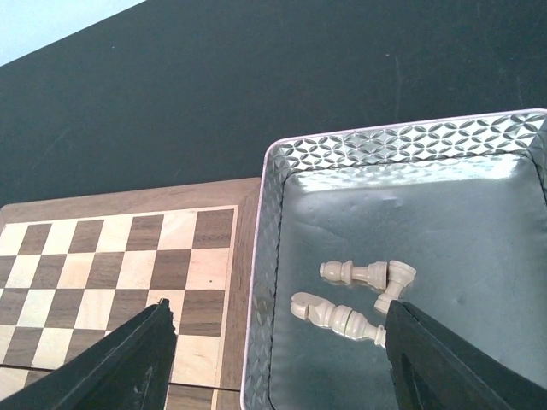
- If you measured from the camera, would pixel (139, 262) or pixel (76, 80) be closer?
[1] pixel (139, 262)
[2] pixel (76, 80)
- [1] pixel (139, 262)
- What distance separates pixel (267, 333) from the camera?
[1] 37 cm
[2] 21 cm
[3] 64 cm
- [2] 21 cm
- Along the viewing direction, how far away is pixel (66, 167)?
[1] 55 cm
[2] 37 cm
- [2] 37 cm
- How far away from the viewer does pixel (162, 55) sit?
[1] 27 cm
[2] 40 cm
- [2] 40 cm
